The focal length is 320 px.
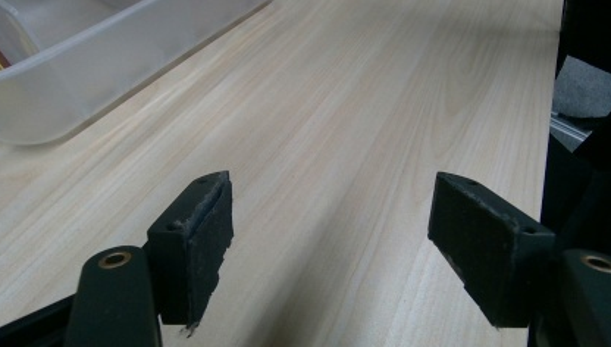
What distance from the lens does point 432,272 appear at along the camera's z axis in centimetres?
15.9

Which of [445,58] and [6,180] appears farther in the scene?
[445,58]

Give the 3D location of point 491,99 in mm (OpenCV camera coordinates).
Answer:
(139, -56, 239)

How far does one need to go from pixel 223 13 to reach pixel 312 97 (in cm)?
9.1

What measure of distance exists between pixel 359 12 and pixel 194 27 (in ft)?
0.459

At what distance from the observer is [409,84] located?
23.2cm

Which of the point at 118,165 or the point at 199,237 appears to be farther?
the point at 118,165

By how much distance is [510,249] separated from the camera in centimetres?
6.9

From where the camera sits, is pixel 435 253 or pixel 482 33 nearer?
pixel 435 253

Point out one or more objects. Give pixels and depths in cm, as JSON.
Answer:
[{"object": "pale wood-grain table", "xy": [345, 108], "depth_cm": 20.9}]

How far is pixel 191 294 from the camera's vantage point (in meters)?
0.069

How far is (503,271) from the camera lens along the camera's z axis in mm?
70

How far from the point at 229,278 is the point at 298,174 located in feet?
0.214

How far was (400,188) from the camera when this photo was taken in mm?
182

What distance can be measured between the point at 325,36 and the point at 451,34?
0.117 meters

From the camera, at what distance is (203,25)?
0.213 m

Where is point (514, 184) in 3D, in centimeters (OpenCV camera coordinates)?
(13.0, 0.7, 19.8)

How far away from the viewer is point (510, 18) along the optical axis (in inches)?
12.12
